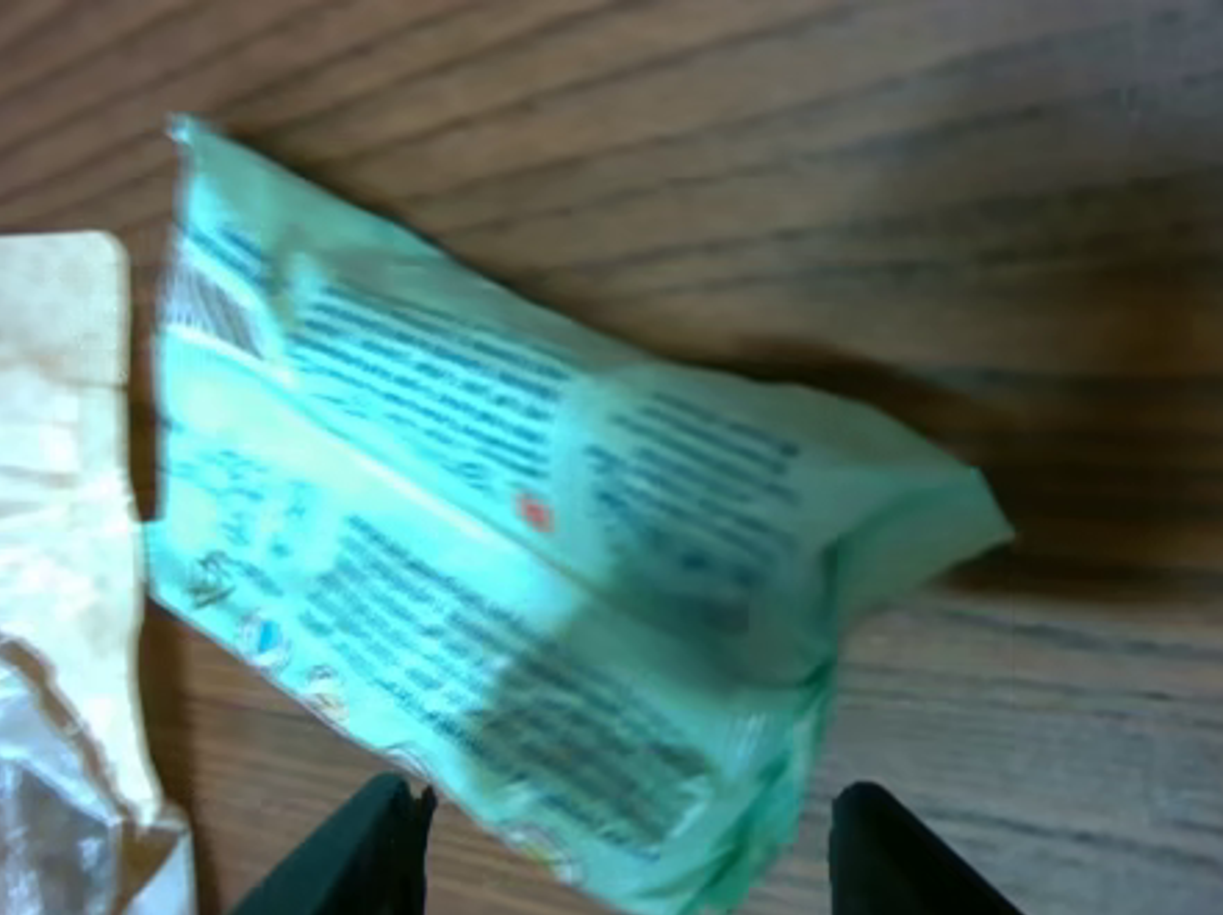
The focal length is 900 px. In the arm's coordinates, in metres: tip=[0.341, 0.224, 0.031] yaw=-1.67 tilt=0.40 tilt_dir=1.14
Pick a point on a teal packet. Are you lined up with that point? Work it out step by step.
Teal packet: at (533, 539)
Spot straight below the gripper: (755, 660)
Offset right in the picture ~ -0.020 m
Offset up in the picture ~ 0.025 m
Picture right, in the arm's axes = (cos(yaw), sin(yaw)) = (cos(-1.67), sin(-1.67)) = (-0.099, -0.995)
Picture up, in the arm's axes = (-sin(yaw), cos(yaw)) = (0.995, -0.099)
Move = offset right * picture right + offset up * picture up = -0.020 * (-0.099, -0.995) + 0.025 * (0.995, -0.099) = (0.027, 0.017) m
Target = tip + move = (0.341, 0.224) + (0.027, 0.017) = (0.368, 0.241) m
Distance to move = sqrt(0.027**2 + 0.017**2) = 0.032 m
Lined up (within 0.02 m)? 0.032 >= 0.02, so no
